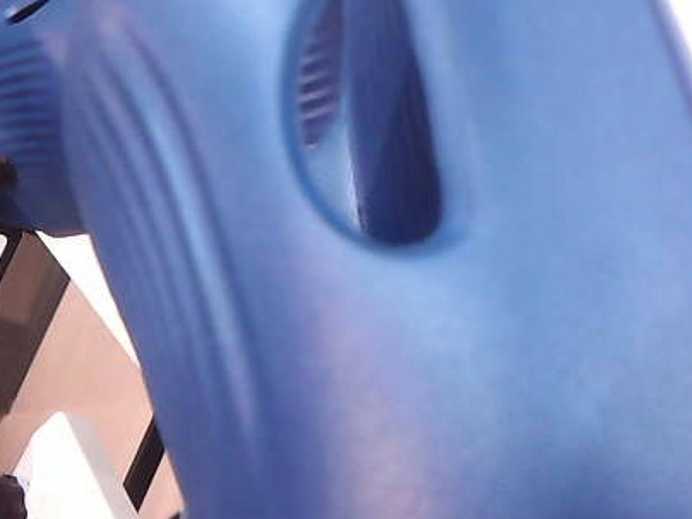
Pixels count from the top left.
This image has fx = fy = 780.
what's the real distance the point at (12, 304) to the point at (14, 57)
About 81.5in, straight-line.
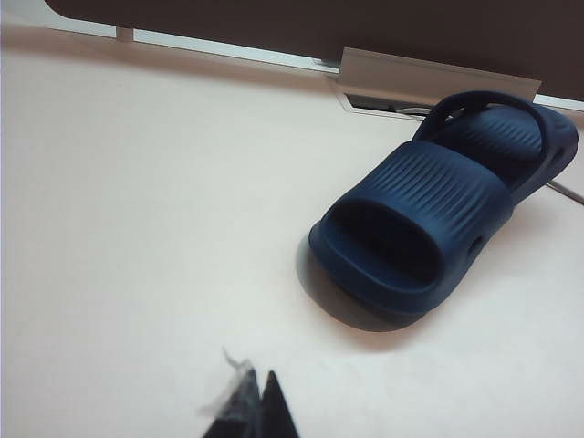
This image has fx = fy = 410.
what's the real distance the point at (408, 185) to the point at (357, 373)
About 5.6in, straight-line.
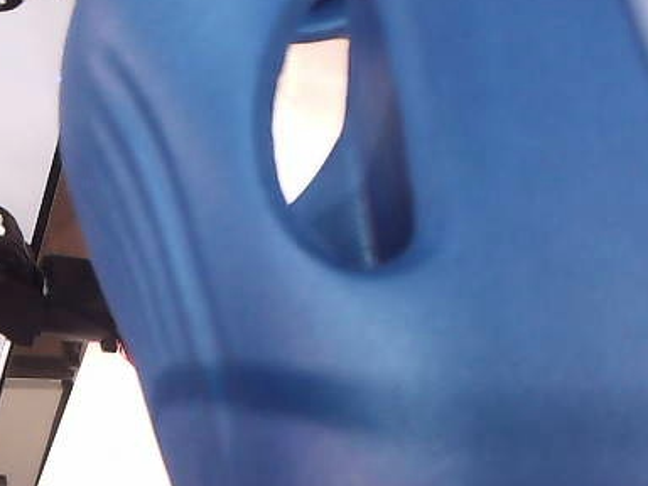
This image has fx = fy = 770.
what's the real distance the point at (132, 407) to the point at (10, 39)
About 26.7in, straight-line.
